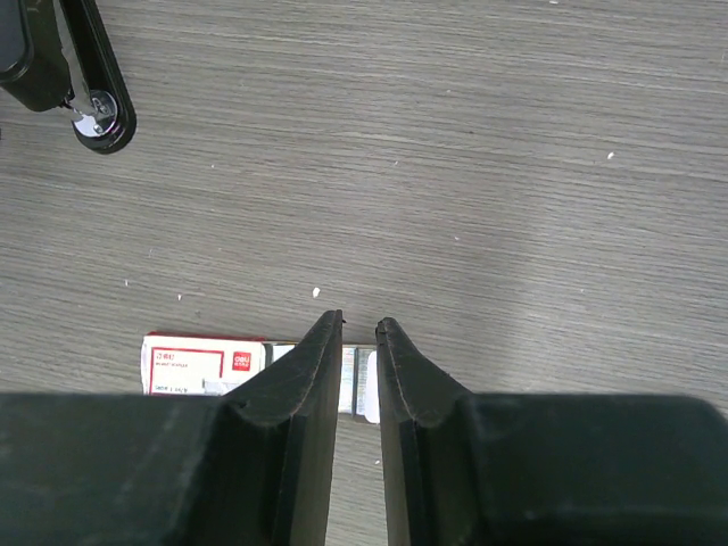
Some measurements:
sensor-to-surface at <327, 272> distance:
24.7 cm
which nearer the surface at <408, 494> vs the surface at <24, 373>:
the surface at <408, 494>
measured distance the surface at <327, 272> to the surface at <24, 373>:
19.4 cm
